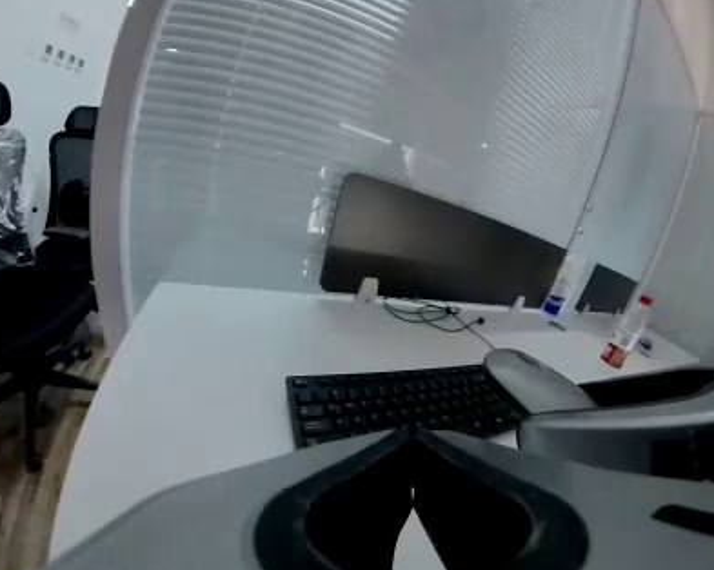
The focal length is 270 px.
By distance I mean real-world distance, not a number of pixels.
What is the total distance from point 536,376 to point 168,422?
320 mm

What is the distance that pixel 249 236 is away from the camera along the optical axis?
51.1cm

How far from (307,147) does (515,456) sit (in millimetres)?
533

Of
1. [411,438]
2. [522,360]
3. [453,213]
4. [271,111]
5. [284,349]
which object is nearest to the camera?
[411,438]

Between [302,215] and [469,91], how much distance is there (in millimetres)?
460

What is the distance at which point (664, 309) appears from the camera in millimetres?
1145

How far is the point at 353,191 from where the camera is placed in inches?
19.38

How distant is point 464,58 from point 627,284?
5.024 ft

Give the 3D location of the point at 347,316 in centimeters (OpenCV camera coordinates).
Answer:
(-1.8, 6.1, 52.4)

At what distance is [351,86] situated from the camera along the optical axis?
1.495ft

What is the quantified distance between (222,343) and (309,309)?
182mm

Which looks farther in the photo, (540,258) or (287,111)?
(540,258)

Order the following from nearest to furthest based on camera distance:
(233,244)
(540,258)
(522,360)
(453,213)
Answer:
(522,360) → (233,244) → (453,213) → (540,258)

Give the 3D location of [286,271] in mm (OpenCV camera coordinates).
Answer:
(-142, -28, 554)

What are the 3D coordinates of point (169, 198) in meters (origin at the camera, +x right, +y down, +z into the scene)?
(-0.332, -0.151, 0.443)

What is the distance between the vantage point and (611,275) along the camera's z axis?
98.4cm

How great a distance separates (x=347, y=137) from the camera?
493 millimetres

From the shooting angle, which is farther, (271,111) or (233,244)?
(233,244)

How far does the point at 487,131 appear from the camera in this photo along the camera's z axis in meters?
0.562

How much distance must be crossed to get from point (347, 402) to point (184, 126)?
502 millimetres

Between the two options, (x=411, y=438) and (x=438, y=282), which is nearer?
(x=411, y=438)

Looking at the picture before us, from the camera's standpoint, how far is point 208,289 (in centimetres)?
49.6

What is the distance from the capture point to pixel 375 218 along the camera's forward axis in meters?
0.528
